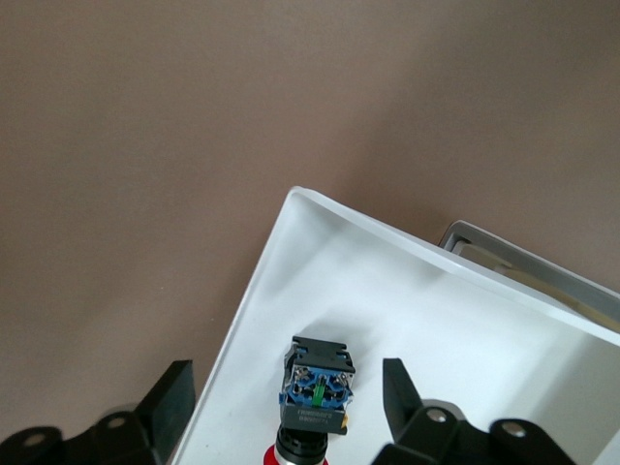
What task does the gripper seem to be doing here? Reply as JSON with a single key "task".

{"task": "picking up or placing a push-button switch in a white tray"}

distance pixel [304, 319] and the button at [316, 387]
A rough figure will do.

Best guess: 4 cm.

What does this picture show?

It shows a black two-fingered gripper over a white tray that holds an electrical switch part with a red piece at its bottom end.

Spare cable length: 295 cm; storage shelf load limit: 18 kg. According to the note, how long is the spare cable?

295 cm

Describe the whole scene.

A white tray sits on a plain brown surface, with a switch-like part in black, blue and red inside it. Two black gripper fingers reach in from the bottom edge, on either side of the part. A grey rim of another object shows behind the tray on the right.

